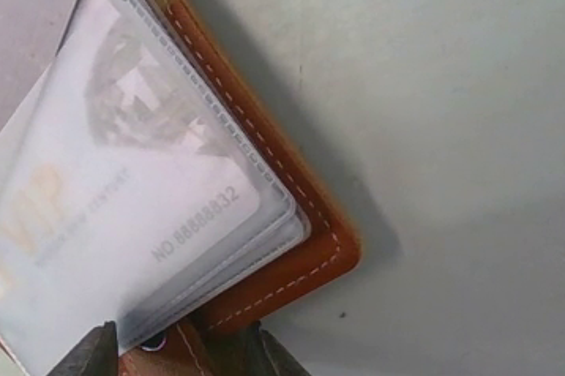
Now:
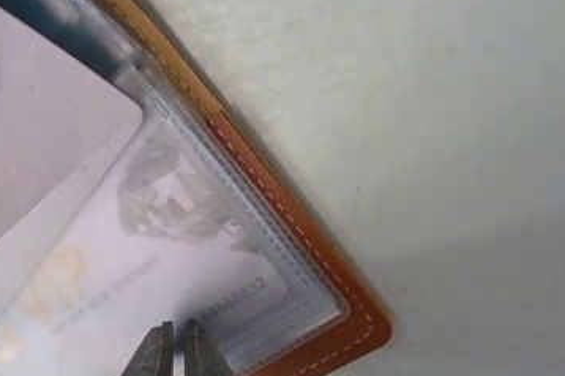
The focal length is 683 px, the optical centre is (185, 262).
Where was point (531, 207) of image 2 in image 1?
[480, 68]
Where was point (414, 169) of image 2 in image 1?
[356, 38]
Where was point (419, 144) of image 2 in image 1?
[358, 8]
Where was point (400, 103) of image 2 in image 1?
out of view
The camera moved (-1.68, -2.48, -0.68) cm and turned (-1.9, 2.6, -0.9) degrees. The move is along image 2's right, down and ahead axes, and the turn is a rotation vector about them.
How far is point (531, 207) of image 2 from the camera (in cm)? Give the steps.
In image 1: (480, 68)
Lens distortion: small
Corrected for the turn = (480, 68) rotated by (1.9, -2.6, 0.9) degrees = (450, 52)
Parallax in y = 52 - 207 = -155 px
Pixels from centre = 52 - 262 = -210 px
Depth = (focal length * move down - pixels from centre * move ahead) / parallax = (683 * (-2.48) - (-210) * (-0.68)) / (-155) = (-1693.84 - 142.8) / (-155) = -1836.64 / (-155) = 11.8 cm
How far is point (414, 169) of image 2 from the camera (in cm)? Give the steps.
In image 1: (356, 38)
Lens distortion: small
Corrected for the turn = (356, 38) rotated by (1.9, -2.6, 0.9) degrees = (329, 18)
Parallax in y = 18 - 169 = -151 px
Pixels from centre = 18 - 262 = -244 px
Depth = (focal length * move down - pixels from centre * move ahead) / parallax = (683 * (-2.48) - (-244) * (-0.68)) / (-151) = (-1693.84 - 165.92) / (-151) = -1859.76 / (-151) = 12.3 cm
